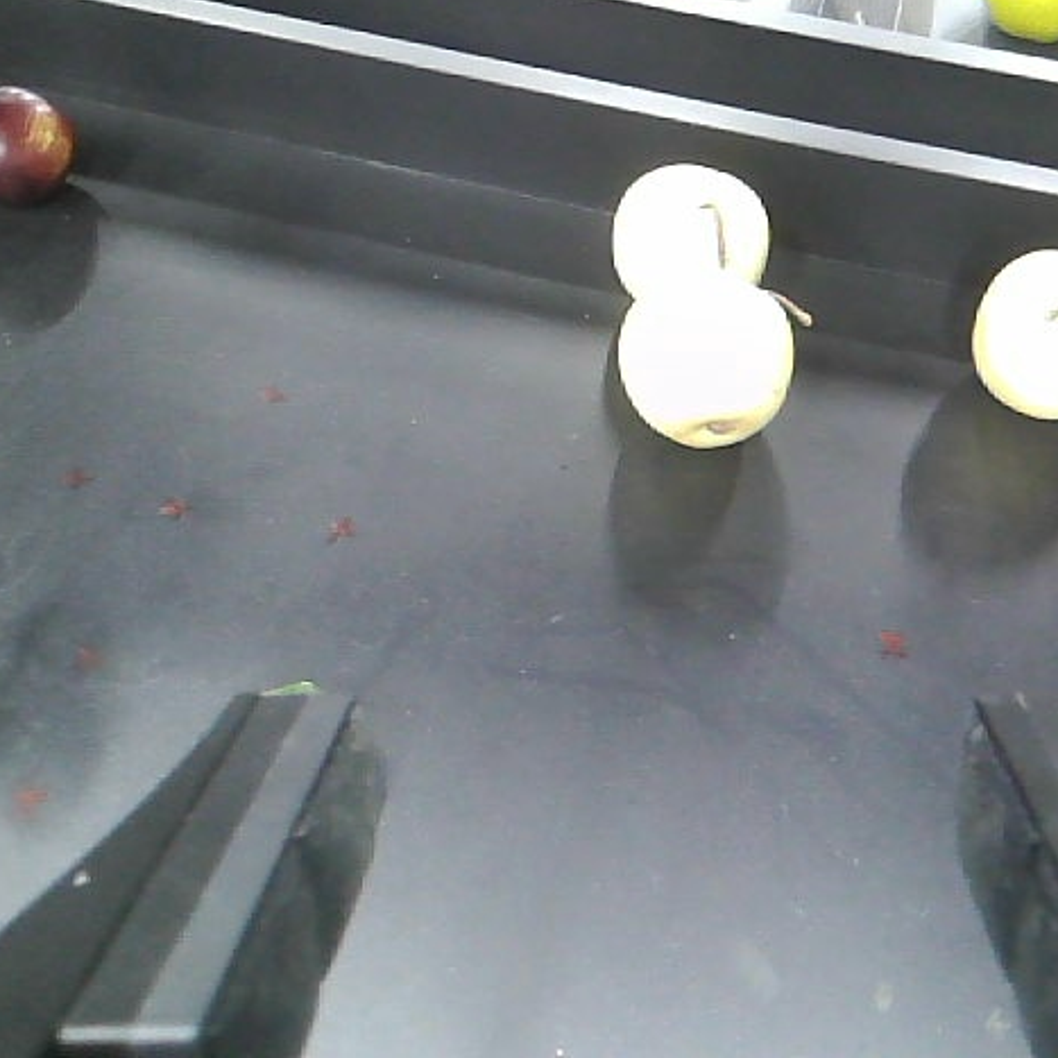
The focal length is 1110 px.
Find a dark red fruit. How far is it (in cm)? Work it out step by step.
Location: (7, 146)
Edges: (6, 87), (6, 202)
Size in the image = 202 - 87 = 115 px
Real size ≈ 6.1 cm
Distance from the camera = focal length * real size / size in the image = 1110 * 6.1 / 115 = 58.9 cm
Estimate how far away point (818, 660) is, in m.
0.47
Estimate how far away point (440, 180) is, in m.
0.68
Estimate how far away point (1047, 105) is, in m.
0.68
